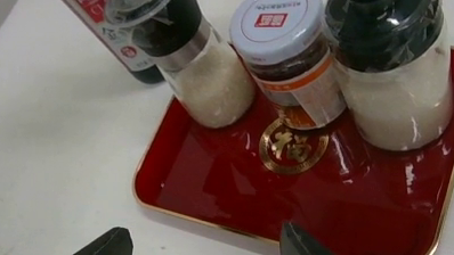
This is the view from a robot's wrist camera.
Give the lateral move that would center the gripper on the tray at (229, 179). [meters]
right by 0.014
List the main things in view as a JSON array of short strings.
["red tray with gold rim", "jar with white lid and dark contents", "clear container of pale granules with black and silver top", "clear container of white contents with dark lid", "red and green container with white text", "white surface", "dark gripper tips"]
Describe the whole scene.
A glossy red tray with a gold rim sits on a white surface, holding three containers with pale or dark contents. Another container, with red and green on it, stands just behind the tray at the upper left. Two dark gripper tips show at the bottom edge of the photo.
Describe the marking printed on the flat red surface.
It is a round gold emblem with a Chinese character inside a ring.
